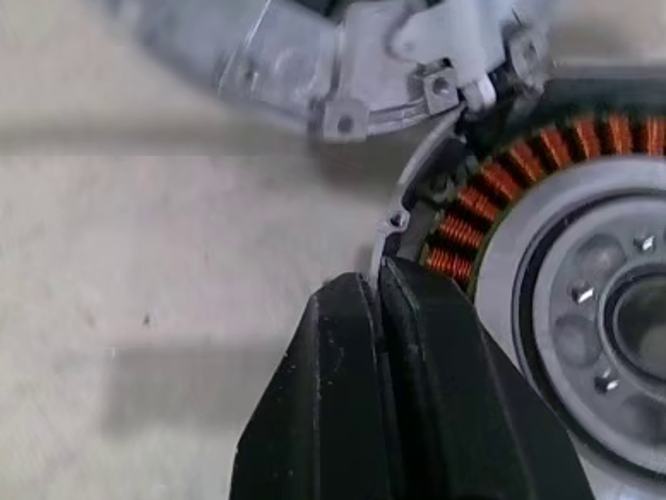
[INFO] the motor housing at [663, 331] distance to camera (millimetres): 116
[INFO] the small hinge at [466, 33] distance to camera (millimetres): 117
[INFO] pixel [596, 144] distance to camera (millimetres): 122
